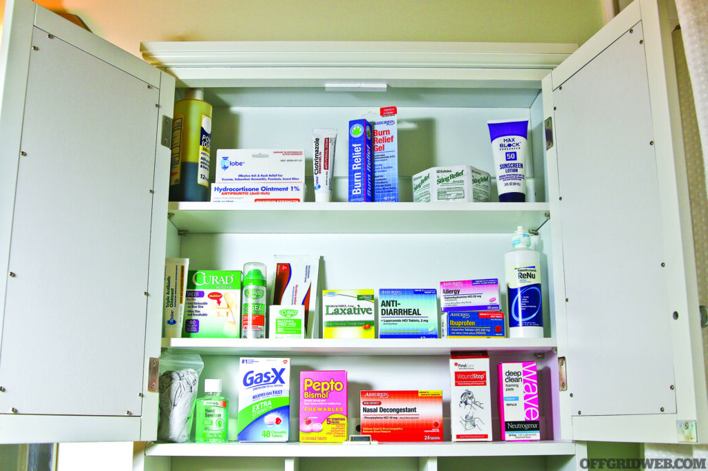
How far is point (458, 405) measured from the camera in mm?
1366

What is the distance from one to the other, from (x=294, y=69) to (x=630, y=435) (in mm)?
1012

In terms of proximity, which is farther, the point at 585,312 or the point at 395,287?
the point at 395,287

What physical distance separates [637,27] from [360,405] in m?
0.95

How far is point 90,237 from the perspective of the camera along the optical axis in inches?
47.8

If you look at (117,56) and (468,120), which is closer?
(117,56)

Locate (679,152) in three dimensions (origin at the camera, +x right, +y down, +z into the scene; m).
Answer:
(0.52, -0.13, 1.03)

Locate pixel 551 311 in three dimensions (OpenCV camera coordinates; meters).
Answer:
(0.43, 0.17, 1.42)

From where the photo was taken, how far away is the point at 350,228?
154cm

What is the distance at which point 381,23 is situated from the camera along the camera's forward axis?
1.63 meters

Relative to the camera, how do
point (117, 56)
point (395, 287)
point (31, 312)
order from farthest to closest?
point (395, 287), point (117, 56), point (31, 312)

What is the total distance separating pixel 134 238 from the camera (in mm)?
1298

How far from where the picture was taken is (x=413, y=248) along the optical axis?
1589mm

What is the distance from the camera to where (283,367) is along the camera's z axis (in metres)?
1.39

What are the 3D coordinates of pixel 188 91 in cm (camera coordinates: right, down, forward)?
(-39, -34, 152)

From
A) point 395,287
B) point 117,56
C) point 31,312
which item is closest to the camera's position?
point 31,312

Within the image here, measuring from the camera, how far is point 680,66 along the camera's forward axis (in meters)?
1.15

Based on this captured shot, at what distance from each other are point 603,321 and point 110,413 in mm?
934

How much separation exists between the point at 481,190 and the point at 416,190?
15cm

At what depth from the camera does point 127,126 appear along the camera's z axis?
4.33 ft

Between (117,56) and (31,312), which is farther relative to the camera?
(117,56)

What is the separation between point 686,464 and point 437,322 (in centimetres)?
53

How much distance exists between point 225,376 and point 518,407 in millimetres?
669
